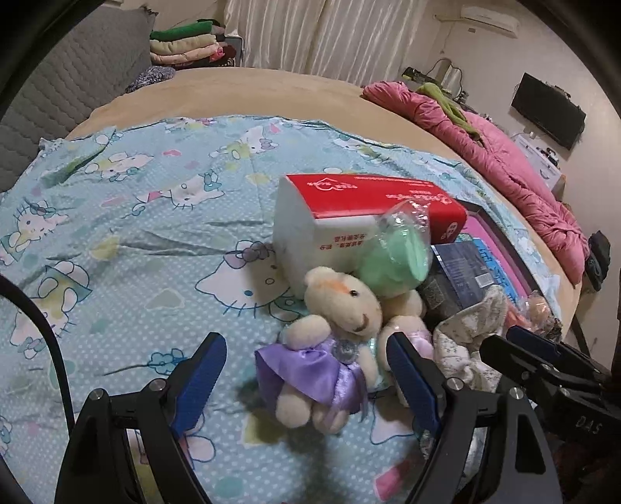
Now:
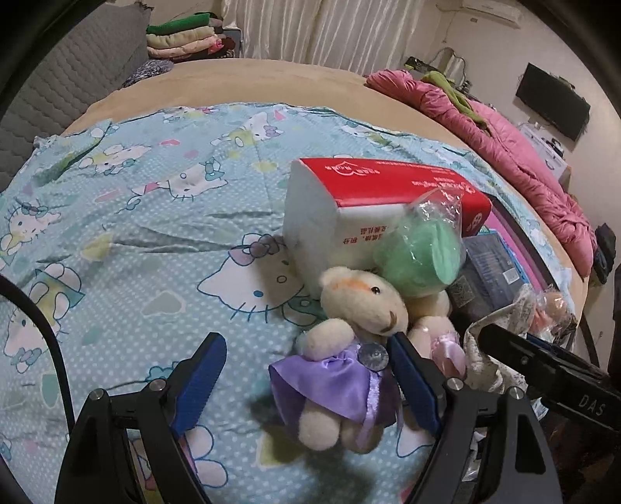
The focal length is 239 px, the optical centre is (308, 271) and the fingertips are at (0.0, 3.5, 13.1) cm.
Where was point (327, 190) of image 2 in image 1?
[306, 204]
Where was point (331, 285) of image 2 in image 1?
[315, 285]
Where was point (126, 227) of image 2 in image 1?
[132, 231]
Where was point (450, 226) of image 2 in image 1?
[421, 235]
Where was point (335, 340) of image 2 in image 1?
[314, 333]
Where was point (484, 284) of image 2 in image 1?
[454, 287]
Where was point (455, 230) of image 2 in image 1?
[424, 239]
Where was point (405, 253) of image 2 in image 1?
[382, 258]
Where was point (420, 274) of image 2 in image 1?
[394, 277]
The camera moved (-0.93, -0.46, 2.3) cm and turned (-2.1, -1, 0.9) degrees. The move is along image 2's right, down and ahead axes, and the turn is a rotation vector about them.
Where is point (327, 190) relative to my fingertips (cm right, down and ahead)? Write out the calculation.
Match in image 1: (306, 204)
Lens distortion: too large to triangulate
Estimated depth ≈ 12.4 cm
Right of the camera ≈ 1.0 cm
Down from the camera ≈ -4.4 cm
Offset = (right, down, depth) − fingertips = (1.0, -4.4, 12.4) − (0.0, 3.5, 13.1) = (1.0, -7.9, -0.7) cm
If I closed now, would that point be between the fingertips? no
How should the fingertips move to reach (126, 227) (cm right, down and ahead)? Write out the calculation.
Match in image 1: (132, 231)
Lens distortion: noticeable, but triangulation still works here
Corrected for the turn = (132, 231) rotated by (2.1, 1, -0.9) degrees = (137, 225)
Parallax in x = 137 − 126 = 11 px
Pixels from centre = 137 − 308 = -171 px
Depth = (focal length × move right − pixels from centre × move ahead) ÷ parallax = (239 × (-0.93) − (-171) × 2.3) ÷ 11 = (-222.27 − (-393.3)) ÷ 11 = 171.03 ÷ 11 = 15.5 cm
Right of the camera ≈ -15.2 cm
Down from the camera ≈ -3.7 cm
Offset = (right, down, depth) − fingertips = (-15.2, -3.7, 15.5) − (0.0, 3.5, 13.1) = (-15.2, -7.2, 2.4) cm
If I closed now, would that point be between the fingertips? no
